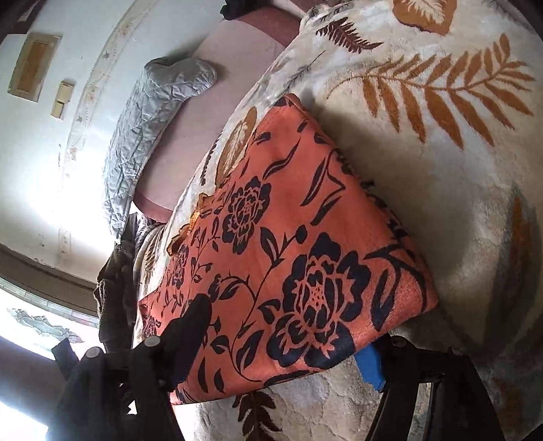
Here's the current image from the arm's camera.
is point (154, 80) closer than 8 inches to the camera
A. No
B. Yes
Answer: A
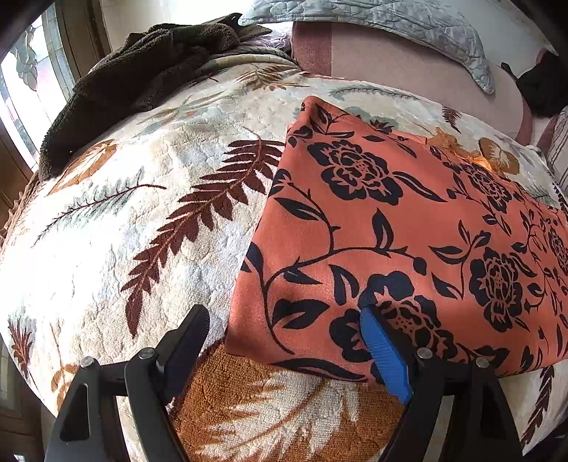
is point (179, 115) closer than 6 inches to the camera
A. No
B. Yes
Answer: A
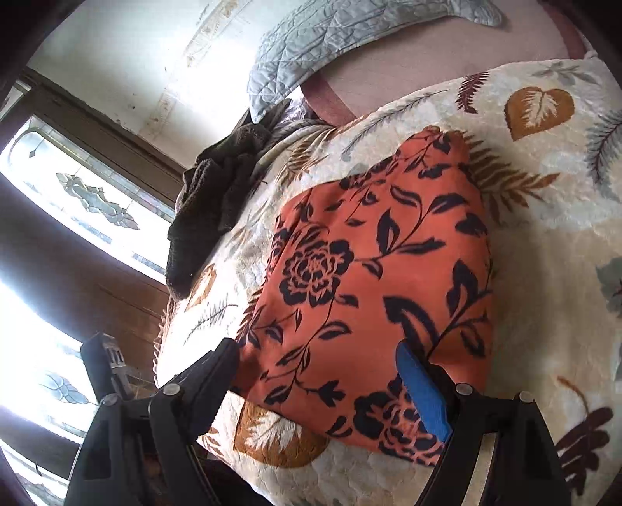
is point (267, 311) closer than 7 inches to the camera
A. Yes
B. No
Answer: B
